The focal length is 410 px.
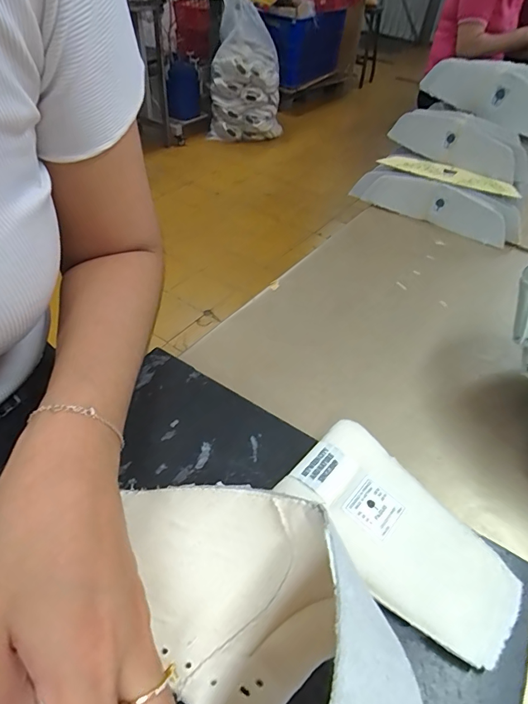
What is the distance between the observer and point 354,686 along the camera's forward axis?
123mm

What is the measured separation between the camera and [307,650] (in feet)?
0.62

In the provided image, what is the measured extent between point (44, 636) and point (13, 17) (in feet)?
0.79

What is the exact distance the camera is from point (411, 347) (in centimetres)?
40.3

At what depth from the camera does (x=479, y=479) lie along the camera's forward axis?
304mm

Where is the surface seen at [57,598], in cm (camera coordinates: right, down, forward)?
(-7.4, 8.8, 14.6)

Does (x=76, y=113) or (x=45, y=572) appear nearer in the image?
(x=45, y=572)

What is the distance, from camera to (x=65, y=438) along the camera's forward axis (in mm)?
183

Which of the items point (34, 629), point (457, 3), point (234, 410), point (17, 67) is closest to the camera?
point (34, 629)

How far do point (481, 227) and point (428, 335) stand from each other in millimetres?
230

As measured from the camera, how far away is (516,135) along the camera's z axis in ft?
1.79

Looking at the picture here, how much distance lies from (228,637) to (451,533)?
13.8 centimetres

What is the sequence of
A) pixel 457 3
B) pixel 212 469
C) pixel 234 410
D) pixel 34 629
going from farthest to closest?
pixel 457 3 > pixel 234 410 > pixel 212 469 > pixel 34 629

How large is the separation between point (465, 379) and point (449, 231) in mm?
286

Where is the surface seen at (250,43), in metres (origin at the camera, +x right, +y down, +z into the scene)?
(-0.078, -1.762, 2.327)

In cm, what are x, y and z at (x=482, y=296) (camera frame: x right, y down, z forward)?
(25.1, -6.4, 46.9)

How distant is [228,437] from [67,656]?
6.28 inches

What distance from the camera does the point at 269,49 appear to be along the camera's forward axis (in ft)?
7.89

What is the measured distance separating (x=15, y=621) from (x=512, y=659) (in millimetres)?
229

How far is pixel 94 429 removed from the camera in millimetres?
198

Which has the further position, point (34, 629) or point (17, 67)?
point (17, 67)

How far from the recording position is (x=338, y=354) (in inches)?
15.47

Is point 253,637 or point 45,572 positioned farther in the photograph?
point 253,637
